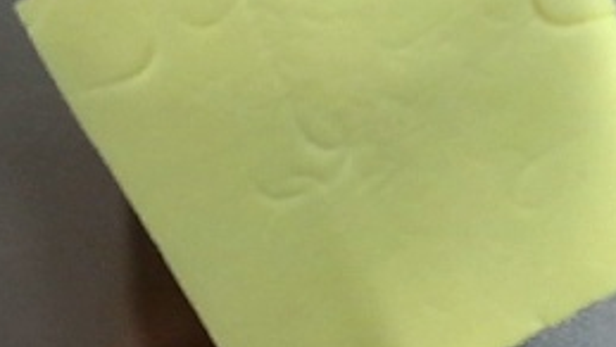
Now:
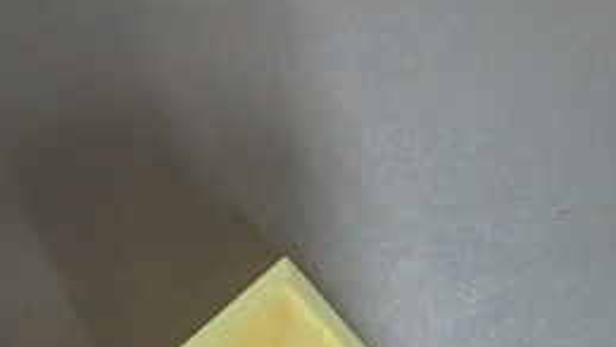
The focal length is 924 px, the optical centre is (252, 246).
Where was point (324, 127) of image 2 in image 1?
out of view
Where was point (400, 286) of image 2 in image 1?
out of view
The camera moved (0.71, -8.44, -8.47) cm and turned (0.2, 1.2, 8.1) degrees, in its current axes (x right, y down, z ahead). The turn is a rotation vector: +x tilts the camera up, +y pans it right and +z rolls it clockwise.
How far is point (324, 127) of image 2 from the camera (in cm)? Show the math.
In image 1: out of view, so can't triangulate
Estimated depth ≈ 23.8 cm
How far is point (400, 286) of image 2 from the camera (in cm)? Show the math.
In image 1: out of view, so can't triangulate
Estimated depth ≈ 24.0 cm
